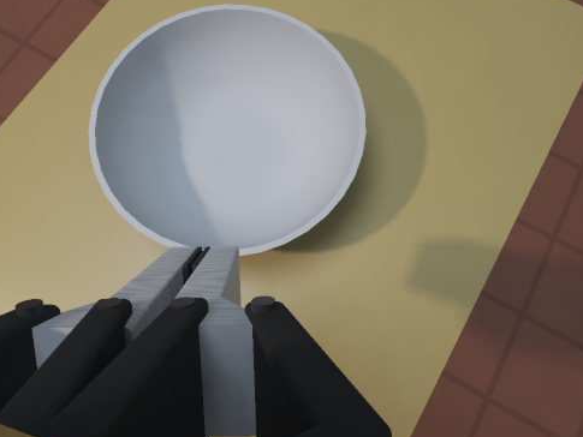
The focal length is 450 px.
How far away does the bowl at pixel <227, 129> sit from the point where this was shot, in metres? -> It's about 0.257 metres away.
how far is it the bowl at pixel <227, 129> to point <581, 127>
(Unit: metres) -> That's roughly 0.208 metres.
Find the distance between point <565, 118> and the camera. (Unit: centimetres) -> Roughly 26.3 centimetres from the viewpoint.
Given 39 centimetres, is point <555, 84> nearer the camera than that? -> yes
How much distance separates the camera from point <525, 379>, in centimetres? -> Point <525, 379> sits about 22.8 centimetres away.
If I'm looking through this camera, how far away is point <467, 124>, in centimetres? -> I'd estimate 26.1 centimetres.
